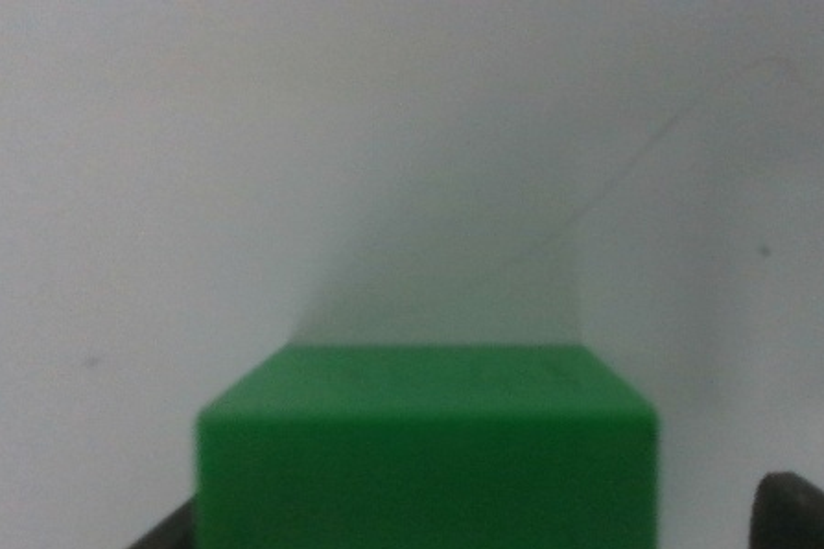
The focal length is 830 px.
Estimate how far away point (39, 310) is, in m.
0.143
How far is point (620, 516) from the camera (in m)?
0.105
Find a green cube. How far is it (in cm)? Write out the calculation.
Location: (428, 498)
Opposite edges: (196, 503), (655, 503)
Apparent size = 655 − 196 = 459 px
Actual size ≈ 5.7 cm
Depth = focal length × actual size ÷ apparent size = 830 × 5.7 ÷ 459 = 10.3 cm
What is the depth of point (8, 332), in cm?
14.3
